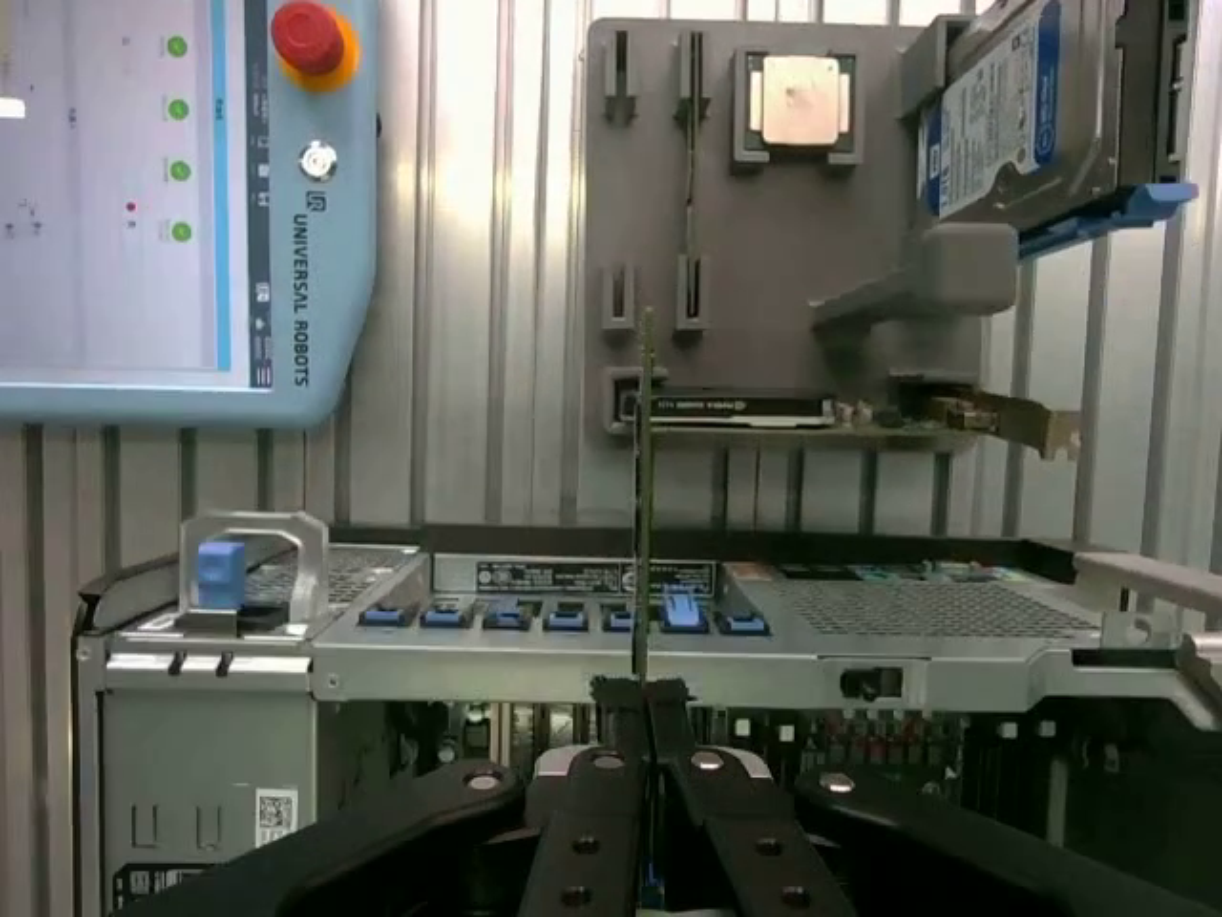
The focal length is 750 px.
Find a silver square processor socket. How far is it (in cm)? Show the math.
Position in the image: (799, 104)
Edge pixels: (801, 56), (801, 146)
Apparent size = 146 - 56 = 90 px
Physical size ≈ 4.4 cm
Depth = focal length * physical size / apparent size = 750 * 4.4 / 90 = 36.7 cm
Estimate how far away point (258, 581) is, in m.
0.301
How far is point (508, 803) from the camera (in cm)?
9.5
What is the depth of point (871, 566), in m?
0.385
